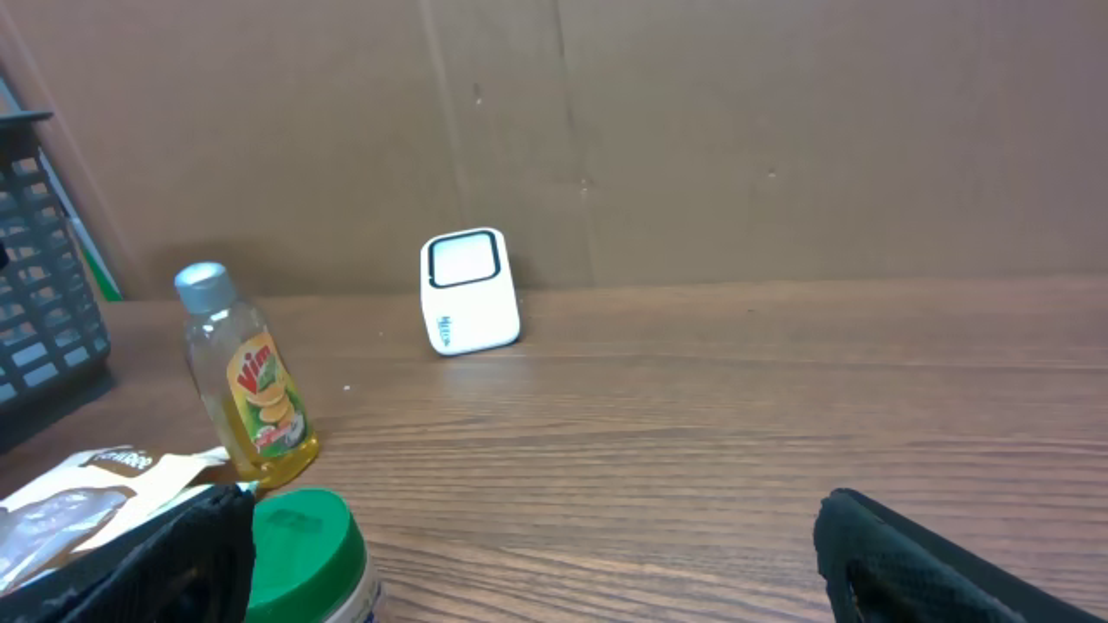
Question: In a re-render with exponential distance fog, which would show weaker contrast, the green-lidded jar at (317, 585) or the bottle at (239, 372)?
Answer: The bottle

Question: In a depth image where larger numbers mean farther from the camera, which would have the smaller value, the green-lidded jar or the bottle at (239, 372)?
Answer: The green-lidded jar

